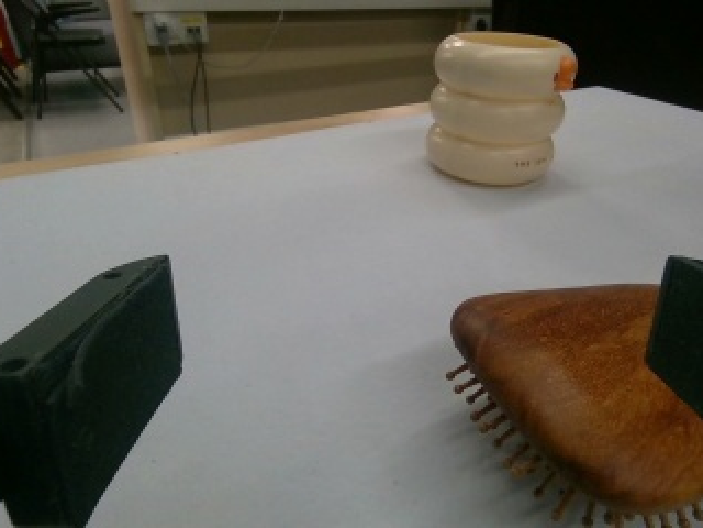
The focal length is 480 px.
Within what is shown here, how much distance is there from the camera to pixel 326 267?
267mm

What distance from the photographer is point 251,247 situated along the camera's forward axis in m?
0.283

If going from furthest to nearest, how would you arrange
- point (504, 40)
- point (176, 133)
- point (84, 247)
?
point (176, 133), point (504, 40), point (84, 247)

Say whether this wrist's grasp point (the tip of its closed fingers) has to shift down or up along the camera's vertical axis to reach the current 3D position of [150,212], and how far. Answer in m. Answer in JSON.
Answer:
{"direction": "up", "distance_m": 0.041}

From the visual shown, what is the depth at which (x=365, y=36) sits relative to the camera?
167.7 cm

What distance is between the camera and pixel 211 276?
0.257 m

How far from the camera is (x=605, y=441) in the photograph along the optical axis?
0.368ft

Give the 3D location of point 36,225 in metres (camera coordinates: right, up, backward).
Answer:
(-0.196, 0.024, -0.298)

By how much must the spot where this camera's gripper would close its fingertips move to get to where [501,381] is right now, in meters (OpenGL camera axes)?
(0.029, -0.026, -0.019)

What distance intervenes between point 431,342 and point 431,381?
2.4cm

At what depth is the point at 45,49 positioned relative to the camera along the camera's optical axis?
287.3 cm

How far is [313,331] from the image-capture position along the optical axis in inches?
8.72

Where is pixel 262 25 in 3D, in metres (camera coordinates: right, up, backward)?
(-0.281, 0.755, -1.504)

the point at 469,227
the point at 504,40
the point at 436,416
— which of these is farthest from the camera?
the point at 504,40

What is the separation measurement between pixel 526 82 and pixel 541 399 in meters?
0.262

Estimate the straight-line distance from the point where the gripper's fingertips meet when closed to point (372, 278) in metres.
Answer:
0.146

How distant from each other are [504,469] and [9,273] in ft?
0.848

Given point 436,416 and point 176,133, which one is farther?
point 176,133

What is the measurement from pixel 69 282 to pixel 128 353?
0.674 ft

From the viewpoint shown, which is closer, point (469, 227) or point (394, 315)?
point (394, 315)

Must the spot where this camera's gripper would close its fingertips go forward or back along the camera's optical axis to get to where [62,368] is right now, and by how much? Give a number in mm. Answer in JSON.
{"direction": "back", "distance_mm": 53}

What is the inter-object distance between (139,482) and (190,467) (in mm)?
16

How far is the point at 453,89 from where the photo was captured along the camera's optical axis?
348 mm

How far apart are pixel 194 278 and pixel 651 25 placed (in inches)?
48.29

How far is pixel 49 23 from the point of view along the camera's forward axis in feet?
9.175

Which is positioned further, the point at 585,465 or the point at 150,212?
the point at 150,212

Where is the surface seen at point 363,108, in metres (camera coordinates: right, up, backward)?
(0.047, 0.589, -1.806)
